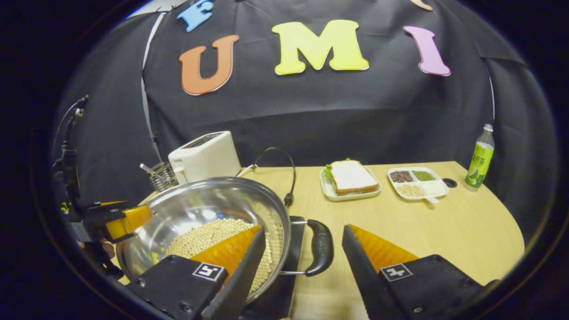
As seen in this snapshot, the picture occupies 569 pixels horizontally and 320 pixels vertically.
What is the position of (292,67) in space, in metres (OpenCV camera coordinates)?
(0.019, -0.397, 0.559)

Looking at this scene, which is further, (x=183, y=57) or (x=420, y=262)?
(x=183, y=57)

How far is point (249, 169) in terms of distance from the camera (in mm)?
601

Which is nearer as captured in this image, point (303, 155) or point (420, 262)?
point (420, 262)

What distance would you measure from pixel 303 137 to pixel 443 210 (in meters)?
0.545

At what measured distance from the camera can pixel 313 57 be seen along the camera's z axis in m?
0.530

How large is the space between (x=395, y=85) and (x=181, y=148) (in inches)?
29.98

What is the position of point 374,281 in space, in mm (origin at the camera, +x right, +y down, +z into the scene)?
(46, 74, 59)

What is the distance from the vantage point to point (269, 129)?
0.663m

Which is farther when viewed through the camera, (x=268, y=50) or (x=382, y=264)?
(x=268, y=50)

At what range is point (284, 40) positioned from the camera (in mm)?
521

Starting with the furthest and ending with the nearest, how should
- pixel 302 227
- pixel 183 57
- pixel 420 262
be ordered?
pixel 183 57
pixel 302 227
pixel 420 262

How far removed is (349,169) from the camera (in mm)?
441

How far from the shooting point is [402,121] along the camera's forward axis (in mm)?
527

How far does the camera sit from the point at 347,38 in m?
0.466

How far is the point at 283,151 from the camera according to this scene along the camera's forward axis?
69.1 cm

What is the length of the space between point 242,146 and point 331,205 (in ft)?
1.587

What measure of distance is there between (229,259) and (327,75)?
2.138 feet

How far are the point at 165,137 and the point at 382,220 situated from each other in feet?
2.995

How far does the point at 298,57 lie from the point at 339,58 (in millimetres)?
156

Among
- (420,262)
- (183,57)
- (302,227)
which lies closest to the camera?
(420,262)

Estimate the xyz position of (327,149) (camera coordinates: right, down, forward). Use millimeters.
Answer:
(164, -45, 645)

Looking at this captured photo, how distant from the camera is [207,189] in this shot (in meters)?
0.307
